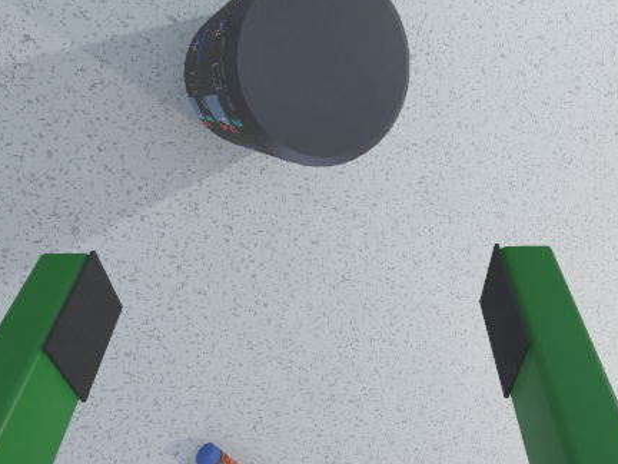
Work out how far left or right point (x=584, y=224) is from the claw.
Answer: 20.8 centimetres right, approximately.
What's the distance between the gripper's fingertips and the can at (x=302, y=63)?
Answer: It measures 10.3 centimetres.
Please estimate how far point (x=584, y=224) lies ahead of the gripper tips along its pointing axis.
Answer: Approximately 23.5 centimetres.
